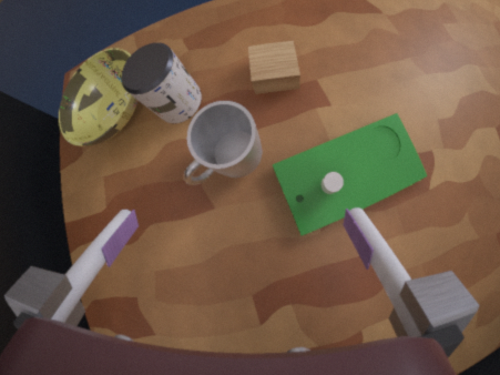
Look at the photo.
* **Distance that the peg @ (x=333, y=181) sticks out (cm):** 2.7
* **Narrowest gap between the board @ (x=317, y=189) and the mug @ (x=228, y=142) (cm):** 1.8
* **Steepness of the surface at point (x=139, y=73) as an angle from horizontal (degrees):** 0
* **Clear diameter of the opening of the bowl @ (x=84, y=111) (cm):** 16.2
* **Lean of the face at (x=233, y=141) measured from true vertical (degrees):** 90
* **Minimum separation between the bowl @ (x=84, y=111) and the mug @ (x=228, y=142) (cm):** 11.6
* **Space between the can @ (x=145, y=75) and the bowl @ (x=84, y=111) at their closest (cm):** 0.6
